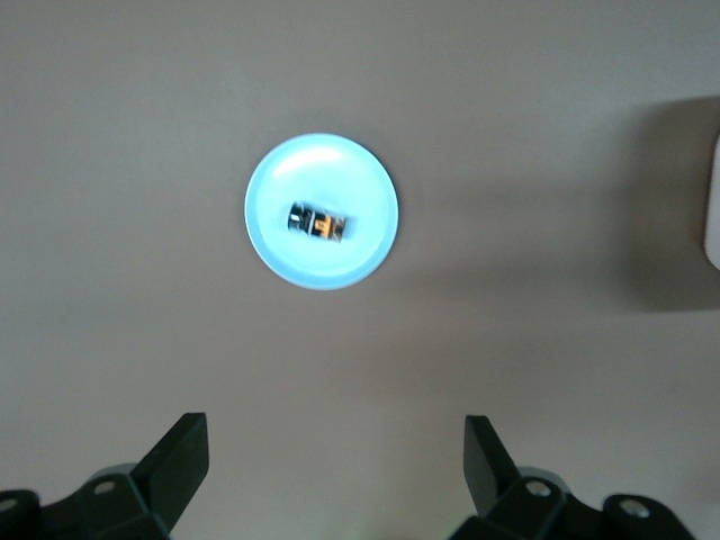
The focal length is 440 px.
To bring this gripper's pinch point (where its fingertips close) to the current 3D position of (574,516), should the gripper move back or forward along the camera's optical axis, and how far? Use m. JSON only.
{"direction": "back", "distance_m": 0.063}

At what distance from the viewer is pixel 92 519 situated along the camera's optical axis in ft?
0.303

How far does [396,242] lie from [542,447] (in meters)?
0.360

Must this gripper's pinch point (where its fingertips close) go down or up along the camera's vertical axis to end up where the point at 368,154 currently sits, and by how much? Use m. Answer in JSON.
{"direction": "up", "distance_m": 0.202}

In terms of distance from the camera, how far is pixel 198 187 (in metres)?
0.540

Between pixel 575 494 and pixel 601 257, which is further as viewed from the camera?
pixel 575 494

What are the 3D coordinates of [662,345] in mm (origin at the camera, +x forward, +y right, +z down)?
(569, 393, 94)

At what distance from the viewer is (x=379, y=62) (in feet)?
1.634

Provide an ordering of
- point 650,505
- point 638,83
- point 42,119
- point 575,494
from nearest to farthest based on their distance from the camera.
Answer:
point 650,505 < point 638,83 < point 42,119 < point 575,494

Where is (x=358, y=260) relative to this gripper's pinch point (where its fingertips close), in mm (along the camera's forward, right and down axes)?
(384, 4, -80)

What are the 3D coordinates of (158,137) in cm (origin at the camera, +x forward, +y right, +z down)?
(52.7, -25.0, -16.7)

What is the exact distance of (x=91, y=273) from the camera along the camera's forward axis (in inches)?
22.54

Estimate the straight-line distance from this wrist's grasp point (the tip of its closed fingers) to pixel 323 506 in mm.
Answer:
564

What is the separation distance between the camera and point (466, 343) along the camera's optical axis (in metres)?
0.578

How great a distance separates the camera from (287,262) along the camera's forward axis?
554 mm

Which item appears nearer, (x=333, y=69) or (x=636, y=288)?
(x=333, y=69)

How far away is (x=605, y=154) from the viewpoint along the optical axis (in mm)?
514

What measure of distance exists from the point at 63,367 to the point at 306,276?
1.233 feet

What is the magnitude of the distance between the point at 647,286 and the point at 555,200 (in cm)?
16.7

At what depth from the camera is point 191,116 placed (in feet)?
1.706

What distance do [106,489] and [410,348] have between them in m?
0.497

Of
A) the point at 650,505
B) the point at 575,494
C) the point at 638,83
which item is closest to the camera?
the point at 650,505

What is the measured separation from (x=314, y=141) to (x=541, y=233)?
299 mm

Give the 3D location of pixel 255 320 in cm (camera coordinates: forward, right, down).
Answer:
(58.0, -14.3, 6.0)

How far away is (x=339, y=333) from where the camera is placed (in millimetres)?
581

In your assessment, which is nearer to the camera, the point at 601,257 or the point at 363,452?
the point at 601,257

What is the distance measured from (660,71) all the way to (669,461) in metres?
0.518
